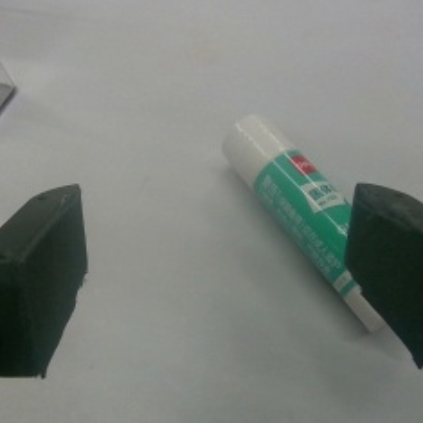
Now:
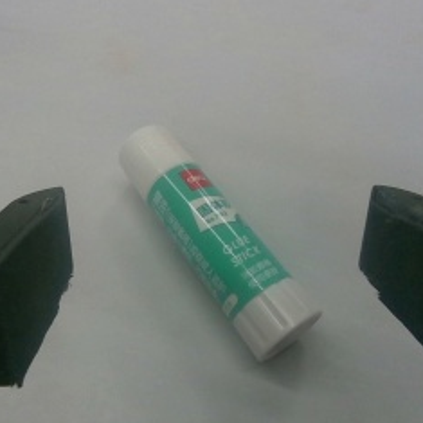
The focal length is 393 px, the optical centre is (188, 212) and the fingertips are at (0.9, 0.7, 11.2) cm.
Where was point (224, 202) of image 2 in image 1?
[331, 186]
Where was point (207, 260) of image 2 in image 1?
[321, 239]
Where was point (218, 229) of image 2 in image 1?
[330, 211]
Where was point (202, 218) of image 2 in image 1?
[314, 201]
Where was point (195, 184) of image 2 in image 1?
[302, 170]
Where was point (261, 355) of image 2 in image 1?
[376, 327]
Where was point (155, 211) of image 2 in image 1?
[263, 194]
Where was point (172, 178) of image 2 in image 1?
[281, 164]
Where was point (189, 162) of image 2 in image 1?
[293, 150]
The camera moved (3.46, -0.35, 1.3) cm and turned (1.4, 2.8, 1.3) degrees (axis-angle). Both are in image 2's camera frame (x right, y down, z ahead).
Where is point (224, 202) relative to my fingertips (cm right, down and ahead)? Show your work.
Match in image 1: (331, 186)
Lens distortion: small
With the camera's turn undone = (331, 186) rotated by (-1.4, -2.8, -1.3) degrees = (309, 193)
Shift in x = 309 - 224 = 85 px
Pixels from centre = 309 - 188 = 121 px
Depth = (focal length * move right - pixels from centre * move ahead) / shift = (393 * 3.46 - 121 * 1.3) / 85 = (1359.78 - 157.3) / 85 = 1202.48 / 85 = 14.1 cm
Right of the camera = (x - centre x) * depth / focal length = (224 - 188) * 14.1 / 393 = 1.3 cm
Down from the camera = (y - centre y) * depth / focal length = (202 - 212) * 14.1 / 393 = -0.4 cm
From the fingertips = (right, down, depth) - fingertips = (1.3, -0.4, 14.1) - (0.9, 0.7, 11.2) = (0.4, -1.1, 2.9) cm
Between the fingers? no
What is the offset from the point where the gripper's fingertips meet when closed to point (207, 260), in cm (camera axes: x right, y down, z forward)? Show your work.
Match in image 1: (321, 239)
Lens distortion: small
With the camera's turn undone = (321, 239) rotated by (-1.4, -2.8, -1.3) degrees = (301, 245)
Shift in x = 301 - 207 = 94 px
Pixels from centre = 301 - 188 = 113 px
Depth = (focal length * move right - pixels from centre * move ahead) / shift = (393 * 3.46 - 113 * 1.3) / 94 = (1359.78 - 146.9) / 94 = 1212.88 / 94 = 12.9 cm
Right of the camera = (x - centre x) * depth / focal length = (207 - 188) * 12.9 / 393 = 0.6 cm
Down from the camera = (y - centre y) * depth / focal length = (260 - 212) * 12.9 / 393 = 1.6 cm
From the fingertips = (right, down, depth) - fingertips = (0.6, 1.6, 12.9) - (0.9, 0.7, 11.2) = (-0.3, 0.9, 1.7) cm
Between the fingers? maybe
